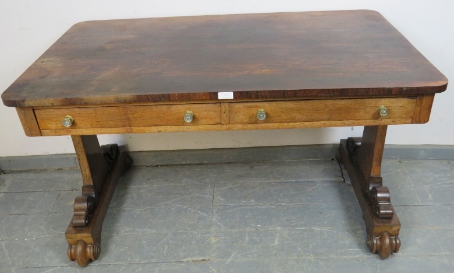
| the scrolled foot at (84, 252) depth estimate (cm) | 187 |
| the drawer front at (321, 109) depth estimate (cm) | 162 |
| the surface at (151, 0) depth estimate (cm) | 205 |
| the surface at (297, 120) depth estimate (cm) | 164 |
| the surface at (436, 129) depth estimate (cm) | 228 |
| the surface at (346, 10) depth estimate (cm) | 205 |
